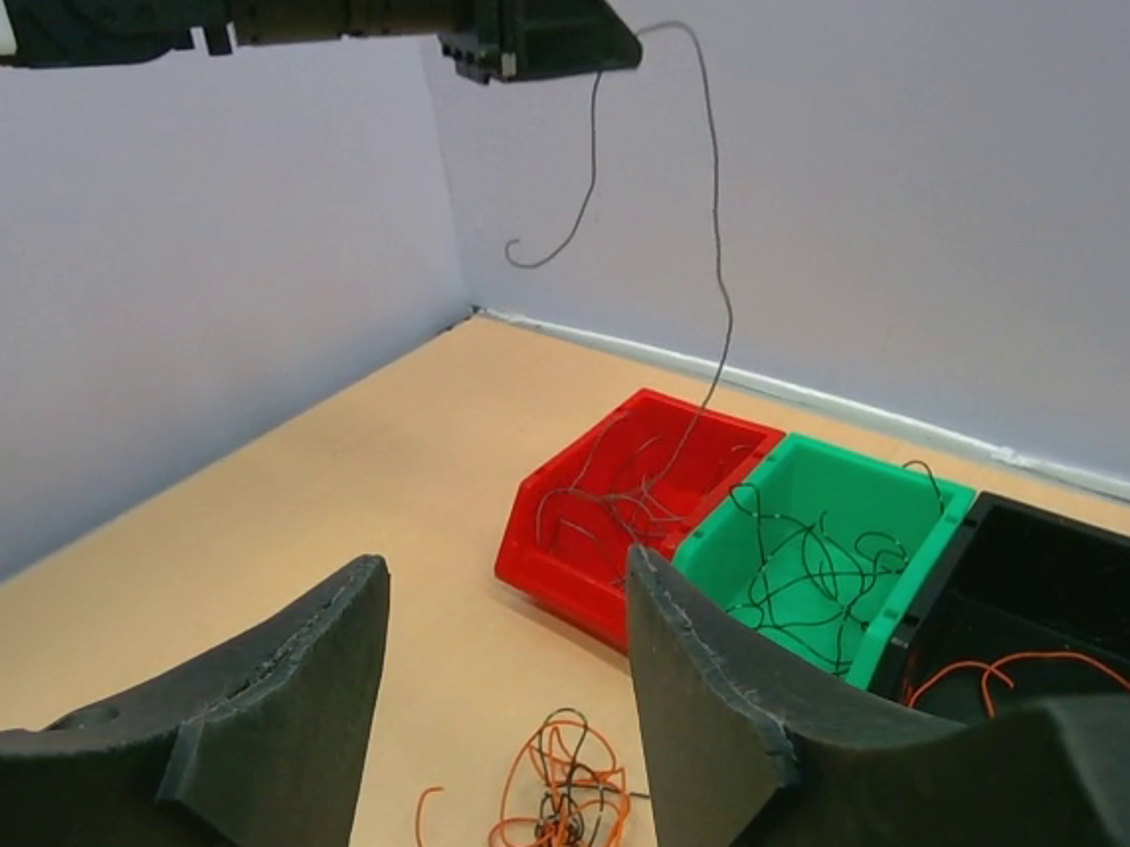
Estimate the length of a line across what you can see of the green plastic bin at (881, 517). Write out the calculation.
Physical size ≈ 11.9 cm
Opposite edges: (736, 488), (916, 591)
Size in the image = √((916 − 736)² + (591 − 488)²) = 207 px
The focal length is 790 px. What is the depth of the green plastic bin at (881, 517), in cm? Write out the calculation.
Depth = focal length × physical size ÷ size in the image = 790 × 11.9 ÷ 207 = 45.4 cm
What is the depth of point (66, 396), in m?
0.670
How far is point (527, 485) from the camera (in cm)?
51.5
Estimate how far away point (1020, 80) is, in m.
0.495
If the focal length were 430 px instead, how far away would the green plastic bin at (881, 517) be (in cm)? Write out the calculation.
Depth = focal length × physical size ÷ size in the image = 430 × 11.9 ÷ 207 = 24.7 cm
